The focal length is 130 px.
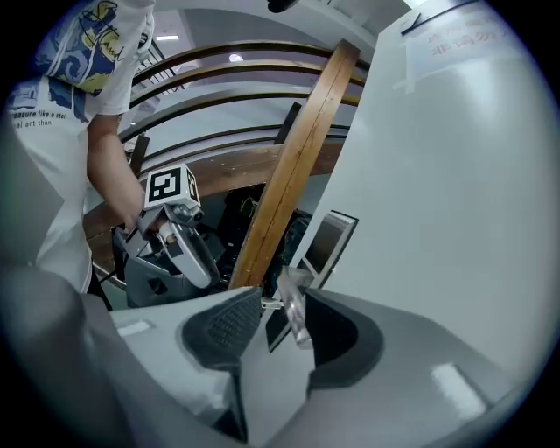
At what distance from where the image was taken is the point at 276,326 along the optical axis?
0.237 m

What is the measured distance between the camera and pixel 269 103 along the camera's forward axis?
1.552m

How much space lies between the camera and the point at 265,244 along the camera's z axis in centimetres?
61.5

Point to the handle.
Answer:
[293, 306]

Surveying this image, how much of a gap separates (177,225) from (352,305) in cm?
21.8

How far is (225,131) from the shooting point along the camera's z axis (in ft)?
5.078

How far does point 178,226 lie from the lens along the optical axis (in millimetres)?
163

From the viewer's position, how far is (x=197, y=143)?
1.496 metres

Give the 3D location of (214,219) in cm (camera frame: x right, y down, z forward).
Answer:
(-65.3, -3.9, 122.6)

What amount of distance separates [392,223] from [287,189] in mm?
479

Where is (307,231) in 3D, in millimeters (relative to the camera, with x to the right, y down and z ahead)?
(60, 19, 293)

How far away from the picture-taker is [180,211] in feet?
0.554

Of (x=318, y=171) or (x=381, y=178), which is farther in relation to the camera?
(x=318, y=171)

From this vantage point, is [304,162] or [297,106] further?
[297,106]

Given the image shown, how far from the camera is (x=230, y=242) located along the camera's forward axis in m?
1.169

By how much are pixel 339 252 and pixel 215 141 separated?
2.082 m

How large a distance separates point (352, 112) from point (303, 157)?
2413mm

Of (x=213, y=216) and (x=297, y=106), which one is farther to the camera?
(x=297, y=106)
